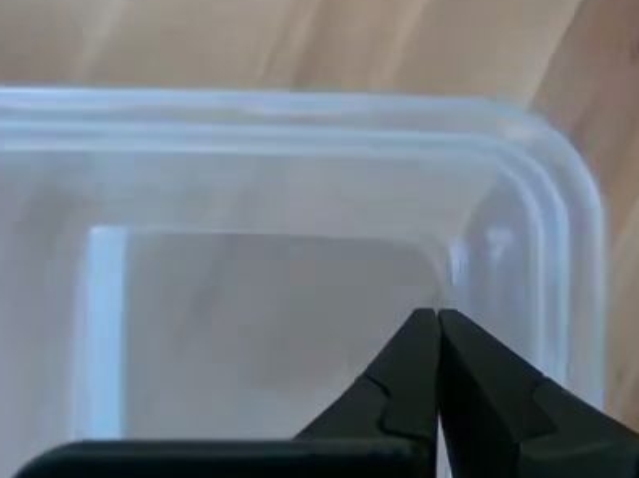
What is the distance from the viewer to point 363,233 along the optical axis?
0.539 ft

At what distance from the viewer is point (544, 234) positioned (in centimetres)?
15.5

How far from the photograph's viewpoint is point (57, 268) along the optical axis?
183 millimetres

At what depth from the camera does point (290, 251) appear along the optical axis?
168 mm

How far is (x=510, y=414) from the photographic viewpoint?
0.061m

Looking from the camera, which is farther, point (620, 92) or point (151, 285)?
point (151, 285)

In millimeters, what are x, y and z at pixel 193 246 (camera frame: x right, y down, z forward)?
(-39, 2, 175)

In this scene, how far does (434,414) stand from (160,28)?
16.0 cm

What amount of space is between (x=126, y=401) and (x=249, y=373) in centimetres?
4.1

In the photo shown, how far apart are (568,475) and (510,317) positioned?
0.389 feet

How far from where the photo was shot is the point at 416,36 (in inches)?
6.45

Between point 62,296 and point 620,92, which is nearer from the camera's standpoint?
point 620,92

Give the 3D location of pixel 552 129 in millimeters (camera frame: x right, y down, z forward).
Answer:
(73, -34, 156)

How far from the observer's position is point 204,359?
0.174 meters

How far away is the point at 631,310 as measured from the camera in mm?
150

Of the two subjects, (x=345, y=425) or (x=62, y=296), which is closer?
(x=345, y=425)

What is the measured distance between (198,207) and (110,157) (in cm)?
3.3
